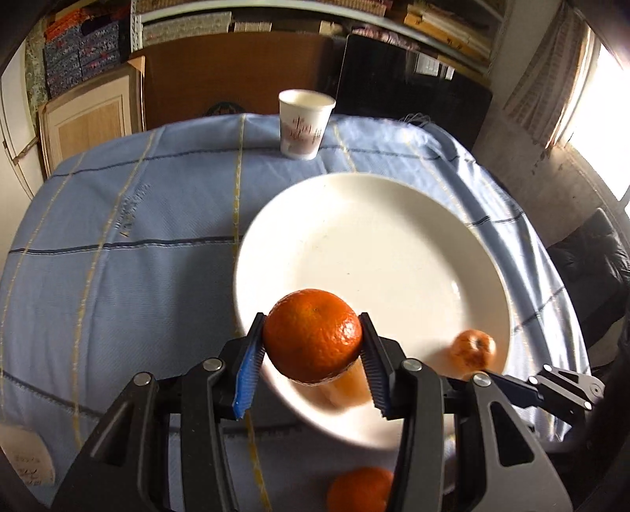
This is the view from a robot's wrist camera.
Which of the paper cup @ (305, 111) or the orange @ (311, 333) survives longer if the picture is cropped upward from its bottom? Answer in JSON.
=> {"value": "the paper cup"}
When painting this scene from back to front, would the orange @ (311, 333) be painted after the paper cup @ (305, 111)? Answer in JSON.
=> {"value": "yes"}
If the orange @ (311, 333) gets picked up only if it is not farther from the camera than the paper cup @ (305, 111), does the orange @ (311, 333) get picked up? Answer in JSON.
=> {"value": "yes"}
